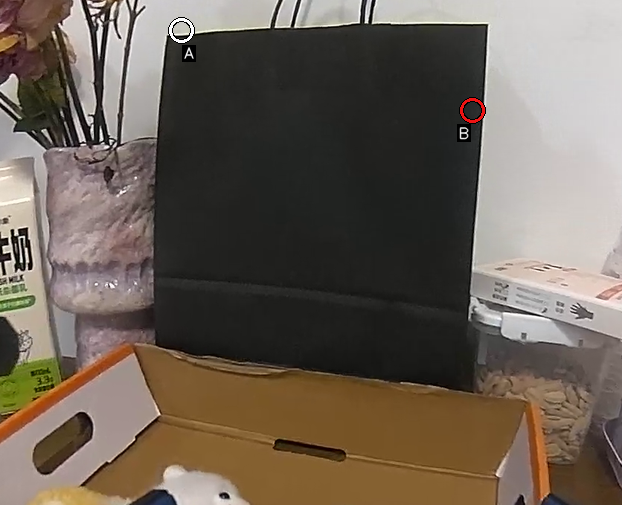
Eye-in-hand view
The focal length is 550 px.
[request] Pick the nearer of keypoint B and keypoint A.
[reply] Keypoint B.
